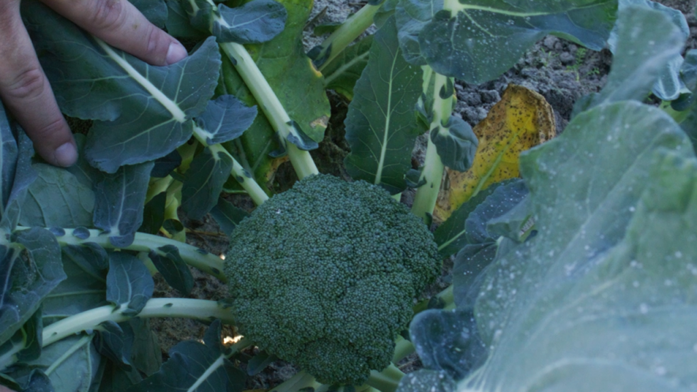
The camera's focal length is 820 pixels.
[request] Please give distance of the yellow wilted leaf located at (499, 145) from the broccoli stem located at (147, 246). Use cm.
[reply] About 23.7 cm.
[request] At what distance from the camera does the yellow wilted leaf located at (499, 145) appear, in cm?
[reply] About 54.5 cm.
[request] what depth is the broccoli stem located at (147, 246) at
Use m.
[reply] About 0.478 m.
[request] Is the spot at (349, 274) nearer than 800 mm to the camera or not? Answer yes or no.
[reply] Yes.
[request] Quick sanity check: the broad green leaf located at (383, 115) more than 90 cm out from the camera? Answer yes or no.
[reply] No.
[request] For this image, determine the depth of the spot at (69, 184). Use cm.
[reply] About 46.9 cm.
